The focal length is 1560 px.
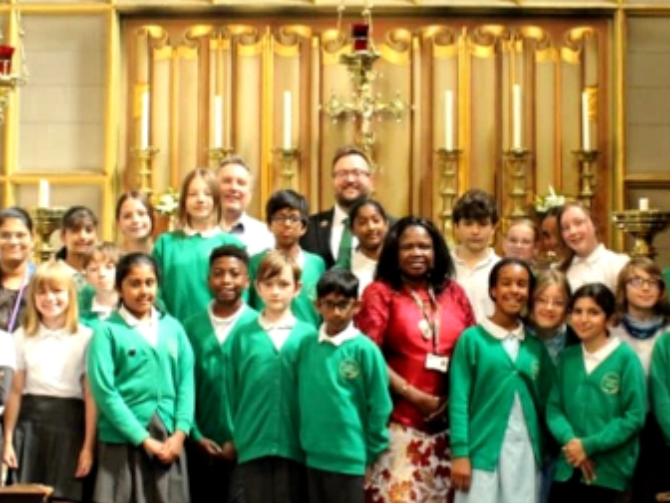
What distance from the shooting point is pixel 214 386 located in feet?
17.2

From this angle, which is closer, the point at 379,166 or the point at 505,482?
the point at 505,482

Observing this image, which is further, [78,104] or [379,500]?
[78,104]

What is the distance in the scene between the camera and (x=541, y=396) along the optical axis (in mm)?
5058

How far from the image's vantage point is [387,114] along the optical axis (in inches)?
344

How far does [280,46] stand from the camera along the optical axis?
8.86 meters

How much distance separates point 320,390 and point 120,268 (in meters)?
0.78

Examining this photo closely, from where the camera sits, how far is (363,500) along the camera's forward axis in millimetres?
4951

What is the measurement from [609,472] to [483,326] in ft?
2.00

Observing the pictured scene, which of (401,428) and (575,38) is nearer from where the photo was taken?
(401,428)

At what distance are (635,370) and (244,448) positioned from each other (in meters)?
1.27

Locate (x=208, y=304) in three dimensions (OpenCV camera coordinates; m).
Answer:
(-0.44, 0.19, 5.48)

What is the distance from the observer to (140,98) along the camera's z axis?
8.82 metres

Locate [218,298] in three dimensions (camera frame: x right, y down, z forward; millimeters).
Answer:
(-389, 156, 5194)

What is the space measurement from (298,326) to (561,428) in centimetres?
91

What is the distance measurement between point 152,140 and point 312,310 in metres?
3.63

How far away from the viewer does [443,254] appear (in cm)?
513

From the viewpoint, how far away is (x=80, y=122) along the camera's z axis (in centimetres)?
880

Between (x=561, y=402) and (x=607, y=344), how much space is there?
239 millimetres

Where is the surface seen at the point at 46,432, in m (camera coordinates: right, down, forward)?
(-0.94, 0.59, 5.11)

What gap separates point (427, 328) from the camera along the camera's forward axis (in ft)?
16.6
